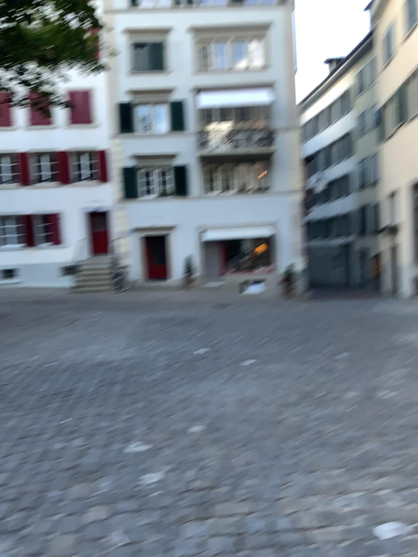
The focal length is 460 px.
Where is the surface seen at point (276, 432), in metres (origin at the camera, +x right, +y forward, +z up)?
(0.50, 3.34, -1.16)

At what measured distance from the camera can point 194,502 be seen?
241 cm

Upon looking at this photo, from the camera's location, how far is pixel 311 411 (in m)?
3.80

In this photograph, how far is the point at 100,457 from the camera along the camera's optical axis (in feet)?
9.79

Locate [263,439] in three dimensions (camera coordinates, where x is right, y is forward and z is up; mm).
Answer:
(388, 3229, -1171)

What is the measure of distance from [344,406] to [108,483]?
6.87ft

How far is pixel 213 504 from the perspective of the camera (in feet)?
7.83

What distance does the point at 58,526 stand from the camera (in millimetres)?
2270

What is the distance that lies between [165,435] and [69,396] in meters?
1.32

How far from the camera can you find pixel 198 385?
4.52 metres

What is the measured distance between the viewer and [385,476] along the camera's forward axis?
2664 millimetres

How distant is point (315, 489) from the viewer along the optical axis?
2.53m

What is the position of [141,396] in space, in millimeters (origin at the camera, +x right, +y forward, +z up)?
(-605, 4191, -1124)

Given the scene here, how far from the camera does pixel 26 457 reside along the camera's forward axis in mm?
3010

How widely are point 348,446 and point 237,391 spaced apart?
1417mm
